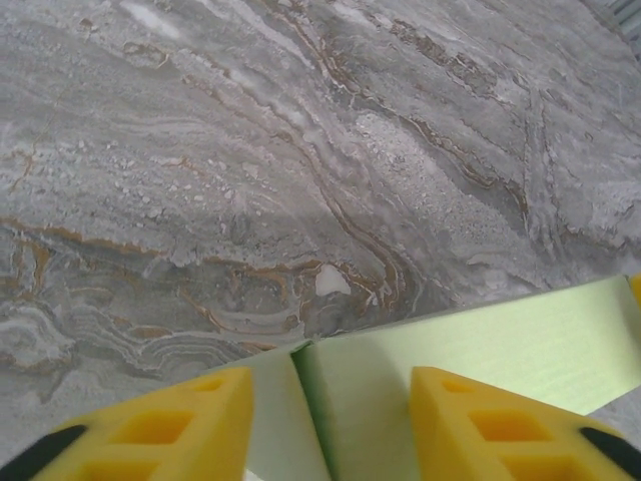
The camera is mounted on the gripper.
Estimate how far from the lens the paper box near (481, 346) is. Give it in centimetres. 11.4 cm
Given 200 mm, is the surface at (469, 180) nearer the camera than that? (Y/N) N
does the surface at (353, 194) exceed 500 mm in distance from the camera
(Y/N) N
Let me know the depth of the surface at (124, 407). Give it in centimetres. 7.0 cm
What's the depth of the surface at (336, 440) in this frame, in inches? 3.3 in
